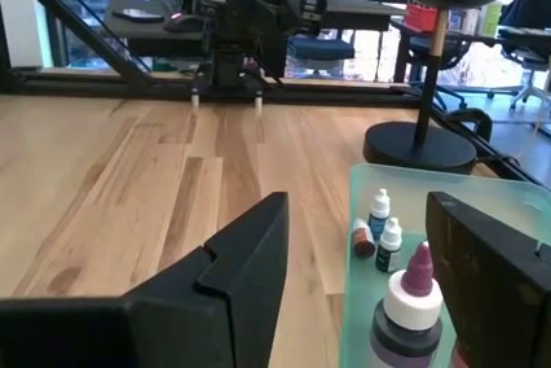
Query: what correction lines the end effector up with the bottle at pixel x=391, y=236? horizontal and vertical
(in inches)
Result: 1.8 inches to the right, 5.8 inches down
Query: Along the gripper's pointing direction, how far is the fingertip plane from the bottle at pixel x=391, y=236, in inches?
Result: 8.1 inches
